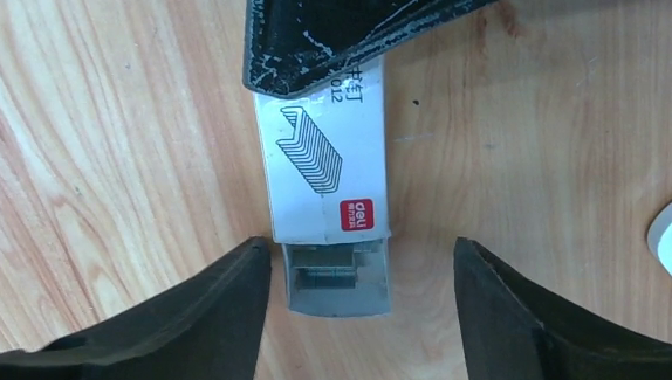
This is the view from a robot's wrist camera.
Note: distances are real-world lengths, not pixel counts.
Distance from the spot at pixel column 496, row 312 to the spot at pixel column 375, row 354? It's about 8.2 centimeters.
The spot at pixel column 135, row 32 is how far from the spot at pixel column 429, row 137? The distance is about 8.1 centimeters.
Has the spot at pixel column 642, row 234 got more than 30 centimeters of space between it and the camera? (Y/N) N.
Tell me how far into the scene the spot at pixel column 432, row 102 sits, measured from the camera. Depth: 13.4 centimeters.
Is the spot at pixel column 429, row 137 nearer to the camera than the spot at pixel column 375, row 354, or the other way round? The spot at pixel column 429, row 137 is nearer the lens.
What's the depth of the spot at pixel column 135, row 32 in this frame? Looks like 12.9 centimeters.
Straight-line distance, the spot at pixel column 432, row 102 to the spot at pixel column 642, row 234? Just about 7.8 centimeters.
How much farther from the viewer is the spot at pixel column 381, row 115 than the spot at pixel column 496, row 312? About 2.6 centimeters.
